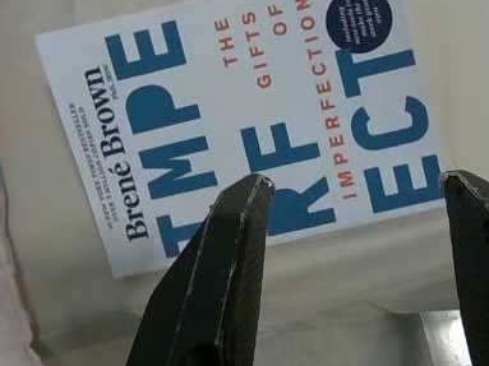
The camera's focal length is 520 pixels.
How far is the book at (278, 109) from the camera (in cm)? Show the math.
Physical size: about 20.2 cm
Endpoints: (77, 164), (419, 72)
Size in the image = sqrt((419 - 77)^2 + (164 - 72)^2) = 354 px
Distance = focal length * physical size / size in the image = 520 * 20.2 / 354 = 29.7 cm
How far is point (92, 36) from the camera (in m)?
0.287
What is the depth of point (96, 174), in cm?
29.6
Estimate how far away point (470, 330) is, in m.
0.090
